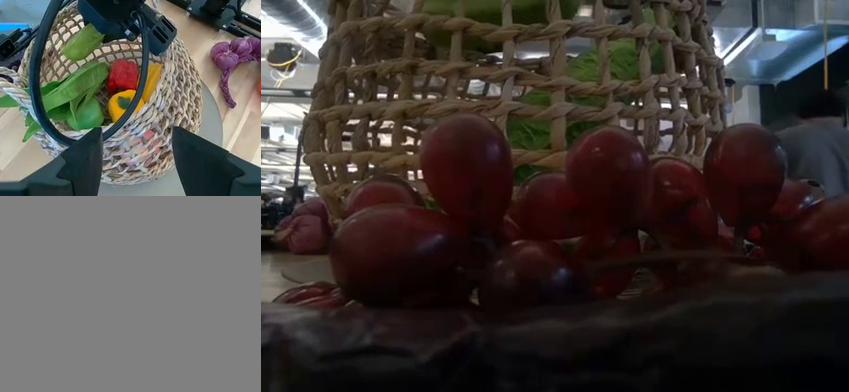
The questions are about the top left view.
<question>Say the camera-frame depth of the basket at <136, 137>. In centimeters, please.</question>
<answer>26 cm.</answer>
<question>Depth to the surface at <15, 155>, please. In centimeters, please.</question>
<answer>44 cm.</answer>
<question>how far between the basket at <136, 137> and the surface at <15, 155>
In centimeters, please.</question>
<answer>33 cm.</answer>
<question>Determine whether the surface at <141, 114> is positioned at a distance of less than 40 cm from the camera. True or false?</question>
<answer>True.</answer>
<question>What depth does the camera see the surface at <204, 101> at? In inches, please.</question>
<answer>20 in.</answer>
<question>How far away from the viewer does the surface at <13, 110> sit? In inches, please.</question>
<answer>19 in.</answer>
